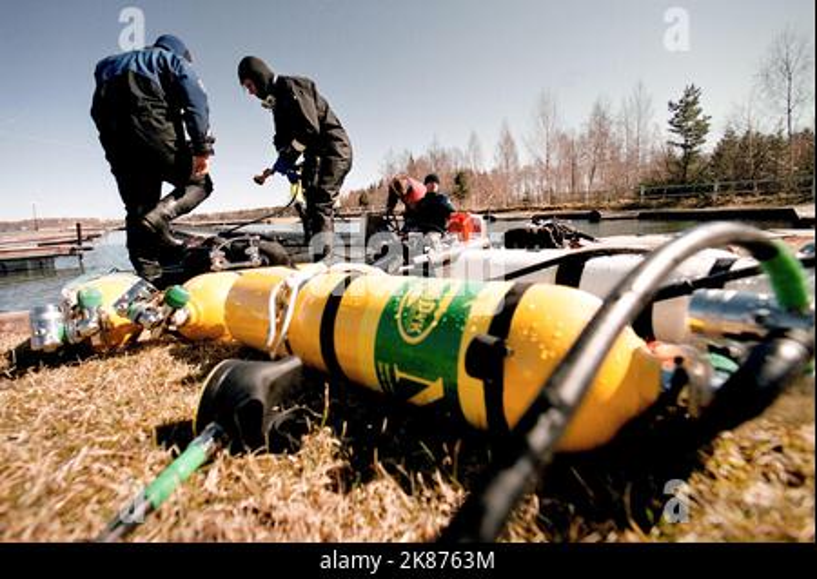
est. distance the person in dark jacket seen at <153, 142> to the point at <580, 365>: 3.29 meters
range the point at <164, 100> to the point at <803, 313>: 3.71 meters
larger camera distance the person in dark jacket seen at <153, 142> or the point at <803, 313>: The person in dark jacket seen at <153, 142>
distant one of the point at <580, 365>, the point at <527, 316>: The point at <527, 316>
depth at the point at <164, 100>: 3.38 meters
